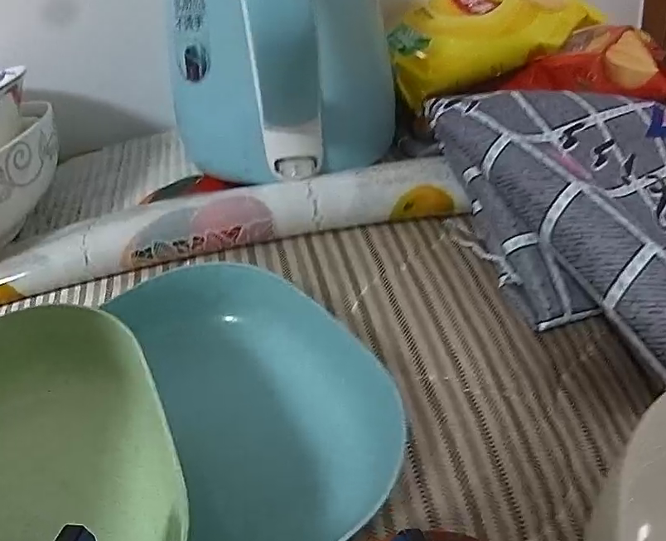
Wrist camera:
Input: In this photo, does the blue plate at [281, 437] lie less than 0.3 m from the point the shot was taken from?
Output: yes
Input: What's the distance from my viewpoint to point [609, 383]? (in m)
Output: 0.210 m
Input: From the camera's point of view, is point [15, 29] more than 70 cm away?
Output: no
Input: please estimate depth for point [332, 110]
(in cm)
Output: 28.4 cm
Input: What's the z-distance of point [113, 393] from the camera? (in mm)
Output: 150 mm
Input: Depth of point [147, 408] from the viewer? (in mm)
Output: 138 mm
